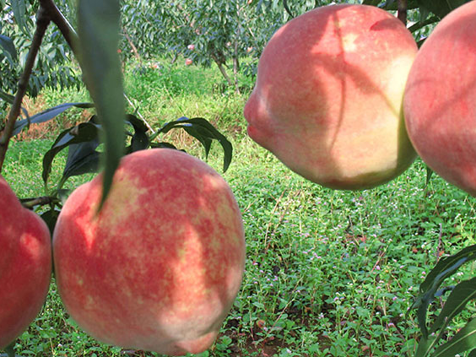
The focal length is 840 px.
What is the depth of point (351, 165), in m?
0.38
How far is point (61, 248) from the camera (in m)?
0.38
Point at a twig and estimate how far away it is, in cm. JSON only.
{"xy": [23, 86], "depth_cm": 38.2}
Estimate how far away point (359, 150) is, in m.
0.37
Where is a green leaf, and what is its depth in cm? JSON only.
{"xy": [201, 135], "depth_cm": 51.5}
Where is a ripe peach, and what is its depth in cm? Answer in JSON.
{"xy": [335, 95], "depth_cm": 36.4}
